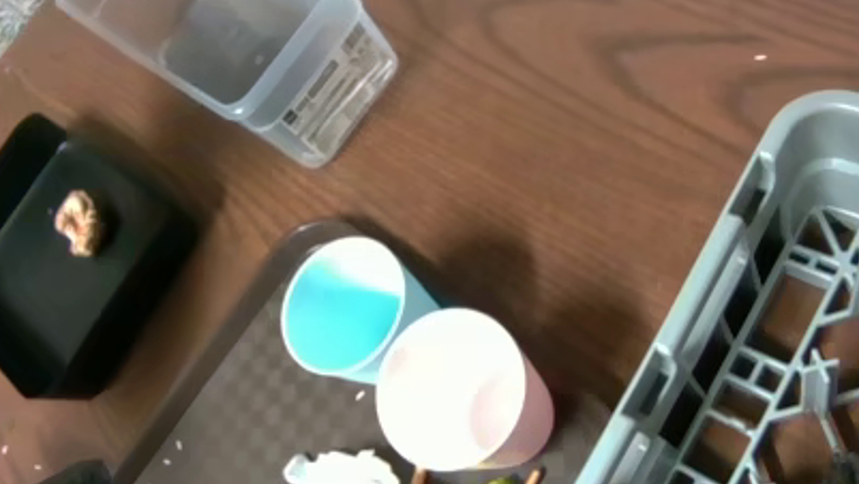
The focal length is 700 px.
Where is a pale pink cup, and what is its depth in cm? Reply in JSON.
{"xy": [465, 405], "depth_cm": 36.3}
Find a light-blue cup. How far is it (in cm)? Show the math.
Location: (356, 300)
Edge pixels: (301, 366), (395, 255)
Size in pixels = √((395 - 301)² + (366 - 255)²) = 145 px
Actual size ≈ 7.8 cm
Depth = focal length × actual size / size in pixels = 700 × 7.8 / 145 = 37.7 cm
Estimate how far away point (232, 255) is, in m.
0.539
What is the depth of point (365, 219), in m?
0.497
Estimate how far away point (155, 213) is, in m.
0.591
